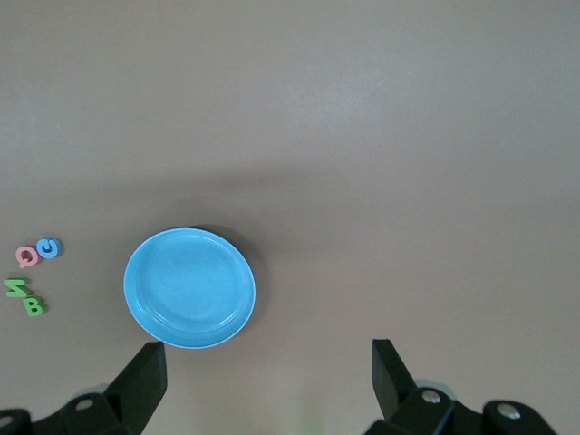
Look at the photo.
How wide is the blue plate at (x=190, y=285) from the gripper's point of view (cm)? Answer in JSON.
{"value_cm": 19.7}
